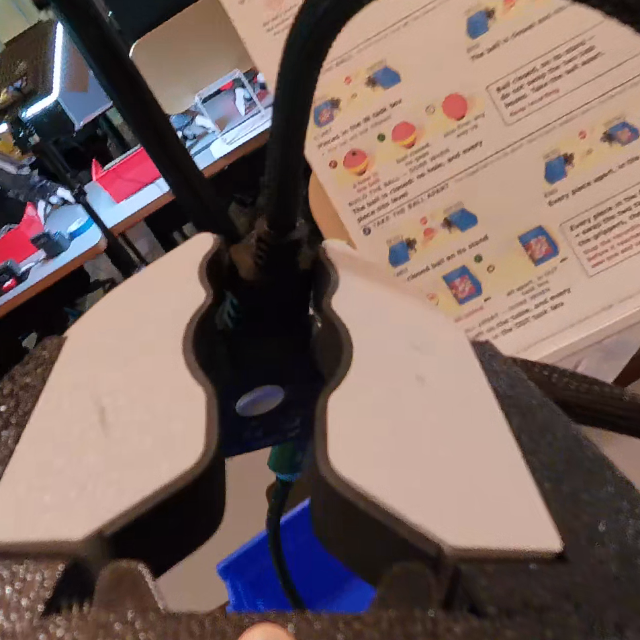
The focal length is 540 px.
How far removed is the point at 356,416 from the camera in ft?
0.265

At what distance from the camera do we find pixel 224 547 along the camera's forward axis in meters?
0.559

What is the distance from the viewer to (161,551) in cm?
7.0

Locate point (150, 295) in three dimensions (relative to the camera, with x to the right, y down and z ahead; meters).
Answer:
(-0.033, -0.005, 0.101)

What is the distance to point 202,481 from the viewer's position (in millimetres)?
71

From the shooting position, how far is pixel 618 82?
1.377ft

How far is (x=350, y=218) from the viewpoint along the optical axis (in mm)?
430

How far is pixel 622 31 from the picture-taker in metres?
0.415

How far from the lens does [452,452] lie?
7.7cm

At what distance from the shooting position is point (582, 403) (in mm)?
116
